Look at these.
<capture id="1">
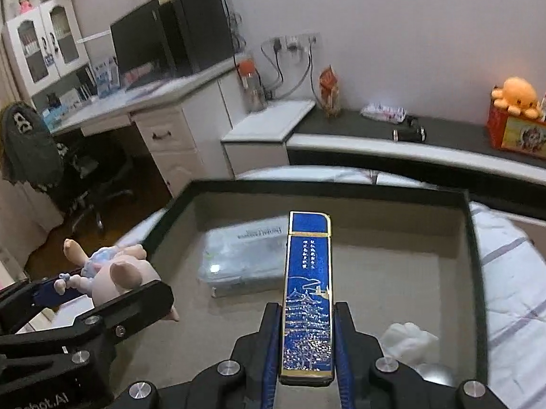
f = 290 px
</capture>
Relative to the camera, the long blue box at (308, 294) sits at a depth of eleven centimetres.
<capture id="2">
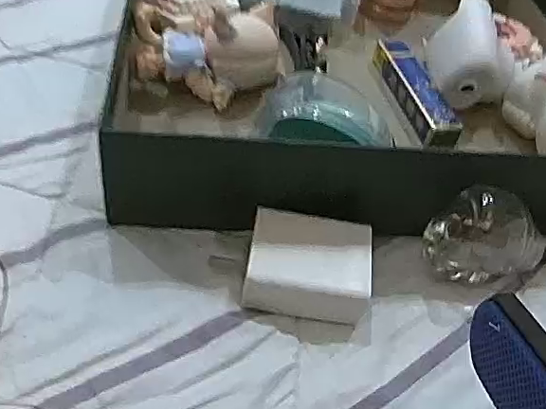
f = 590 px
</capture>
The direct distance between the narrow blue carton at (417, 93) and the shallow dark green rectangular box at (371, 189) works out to ten centimetres.
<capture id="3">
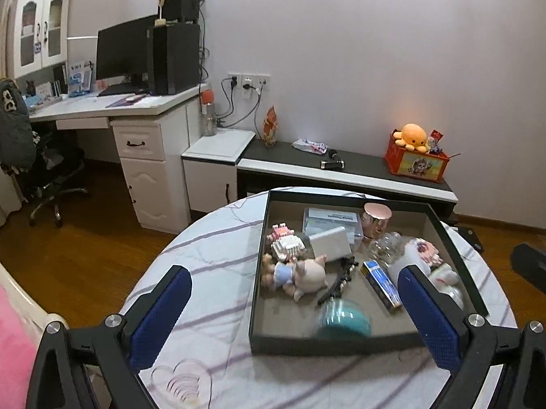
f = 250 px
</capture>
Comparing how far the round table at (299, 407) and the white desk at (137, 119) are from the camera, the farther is the white desk.
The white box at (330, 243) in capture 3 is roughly five centimetres across.
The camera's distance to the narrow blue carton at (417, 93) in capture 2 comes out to thirty-one centimetres.
